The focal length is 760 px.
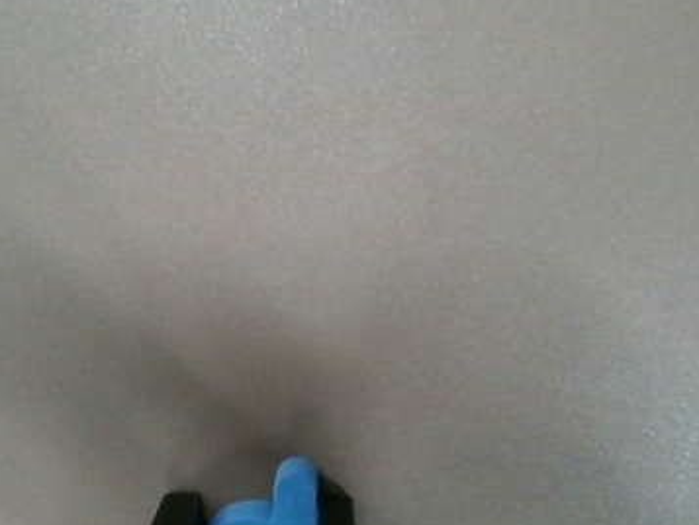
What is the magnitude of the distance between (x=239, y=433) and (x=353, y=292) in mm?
37

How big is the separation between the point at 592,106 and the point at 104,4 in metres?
0.096

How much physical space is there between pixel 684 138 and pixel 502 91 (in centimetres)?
3.7

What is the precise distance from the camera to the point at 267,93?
0.146 metres

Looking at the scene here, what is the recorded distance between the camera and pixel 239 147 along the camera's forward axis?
0.484 ft

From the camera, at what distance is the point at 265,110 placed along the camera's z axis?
0.147 metres

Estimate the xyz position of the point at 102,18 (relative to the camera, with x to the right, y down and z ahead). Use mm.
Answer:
(-47, -47, 143)

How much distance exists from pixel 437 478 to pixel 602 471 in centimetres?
3.4

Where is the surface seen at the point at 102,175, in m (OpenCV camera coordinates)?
(-0.049, -0.017, 0.147)

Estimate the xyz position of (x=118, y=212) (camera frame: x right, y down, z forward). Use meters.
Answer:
(-0.046, -0.010, 0.148)

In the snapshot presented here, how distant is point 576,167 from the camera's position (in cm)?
15.1

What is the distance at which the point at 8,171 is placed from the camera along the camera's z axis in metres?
0.146

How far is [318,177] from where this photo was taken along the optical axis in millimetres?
149

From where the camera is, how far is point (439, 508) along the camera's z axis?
158mm

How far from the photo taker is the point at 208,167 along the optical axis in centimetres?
14.7

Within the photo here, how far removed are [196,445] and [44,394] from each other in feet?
0.108

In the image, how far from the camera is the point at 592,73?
0.150m

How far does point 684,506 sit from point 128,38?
14.7 cm
